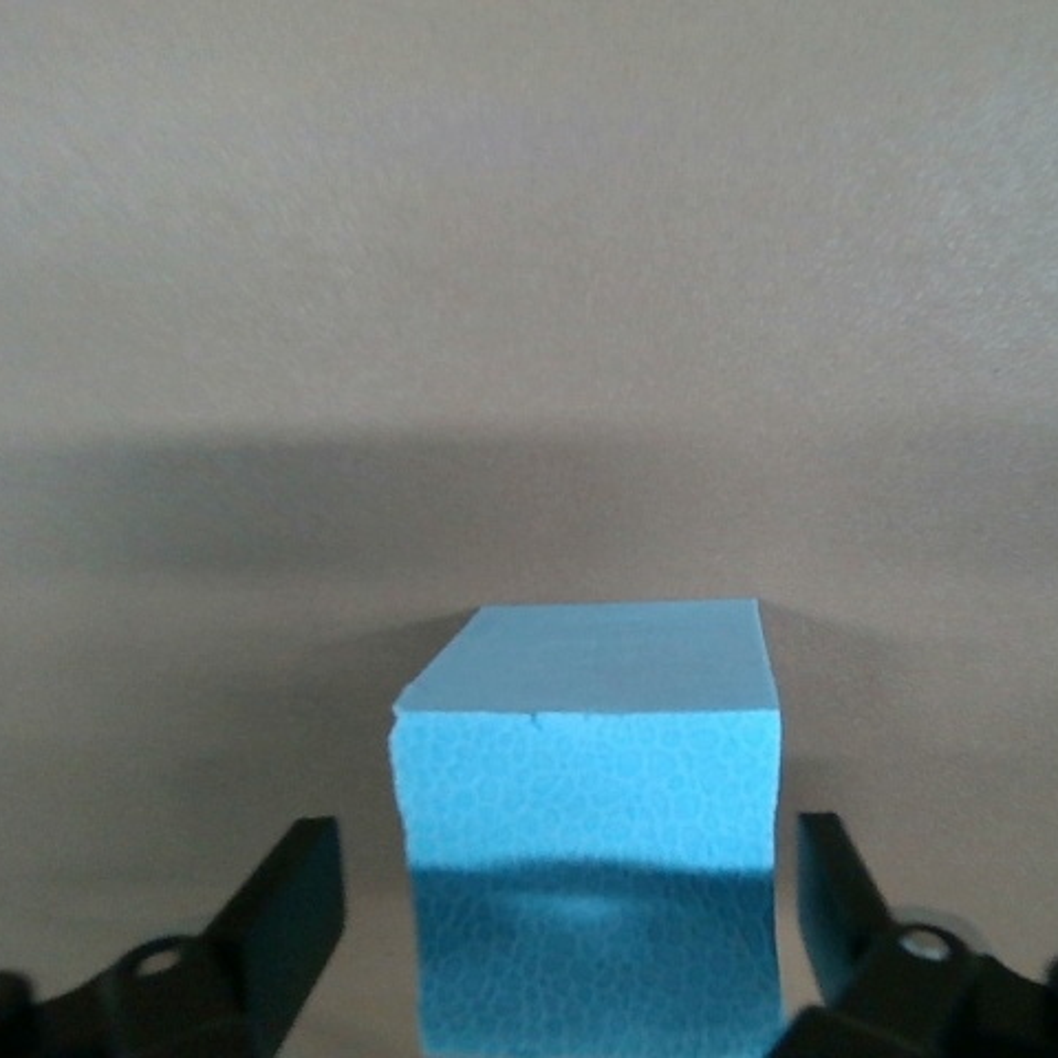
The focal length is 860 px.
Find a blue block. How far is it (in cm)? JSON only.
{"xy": [585, 750], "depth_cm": 11.6}
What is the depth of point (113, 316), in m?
0.17
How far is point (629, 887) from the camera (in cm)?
12.0
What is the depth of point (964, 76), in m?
0.16
